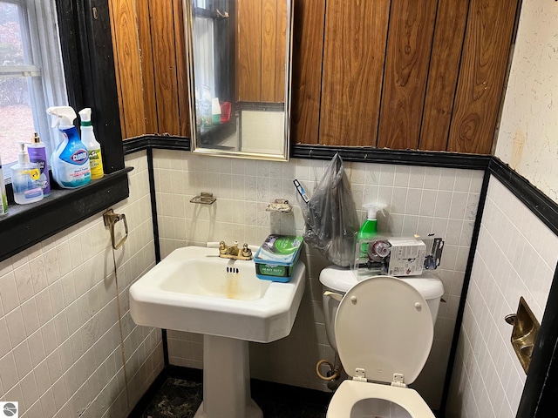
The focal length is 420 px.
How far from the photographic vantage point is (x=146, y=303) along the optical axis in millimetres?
1390

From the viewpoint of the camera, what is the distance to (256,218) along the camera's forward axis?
174 cm

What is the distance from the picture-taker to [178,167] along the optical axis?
1.75 m

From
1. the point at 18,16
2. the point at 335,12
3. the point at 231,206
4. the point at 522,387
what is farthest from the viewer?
the point at 231,206

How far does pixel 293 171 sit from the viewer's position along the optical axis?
165cm

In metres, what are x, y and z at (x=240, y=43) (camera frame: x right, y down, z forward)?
(-0.14, -0.59, 1.52)

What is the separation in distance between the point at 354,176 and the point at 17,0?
3.92 feet

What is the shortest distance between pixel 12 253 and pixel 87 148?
0.41m

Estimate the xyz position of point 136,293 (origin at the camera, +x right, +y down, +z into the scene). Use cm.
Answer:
(-47, 28, 141)

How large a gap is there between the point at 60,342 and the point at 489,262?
140 cm

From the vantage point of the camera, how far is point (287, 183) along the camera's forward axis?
167cm

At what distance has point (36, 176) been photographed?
1.18m

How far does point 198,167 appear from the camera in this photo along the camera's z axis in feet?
5.68

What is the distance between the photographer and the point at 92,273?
1462 millimetres

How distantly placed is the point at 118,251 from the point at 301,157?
2.56 ft

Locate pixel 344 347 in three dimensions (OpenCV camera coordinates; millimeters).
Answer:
(233, 493, 1503)

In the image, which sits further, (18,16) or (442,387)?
(442,387)

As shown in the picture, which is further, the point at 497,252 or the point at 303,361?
the point at 303,361

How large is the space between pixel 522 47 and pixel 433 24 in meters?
0.28

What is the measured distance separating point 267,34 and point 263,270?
2.75 ft

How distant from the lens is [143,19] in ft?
5.15

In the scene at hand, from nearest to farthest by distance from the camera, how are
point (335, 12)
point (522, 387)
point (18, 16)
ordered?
point (522, 387) < point (18, 16) < point (335, 12)

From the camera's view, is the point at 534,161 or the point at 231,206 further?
the point at 231,206
